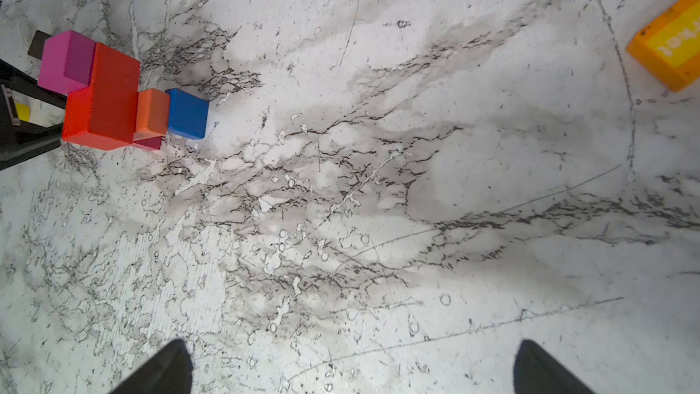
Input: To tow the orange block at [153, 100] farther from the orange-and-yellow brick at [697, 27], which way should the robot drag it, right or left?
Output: left
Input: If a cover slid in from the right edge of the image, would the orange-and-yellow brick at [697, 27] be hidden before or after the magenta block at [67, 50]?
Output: before
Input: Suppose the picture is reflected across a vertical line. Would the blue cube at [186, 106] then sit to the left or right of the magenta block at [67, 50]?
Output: left
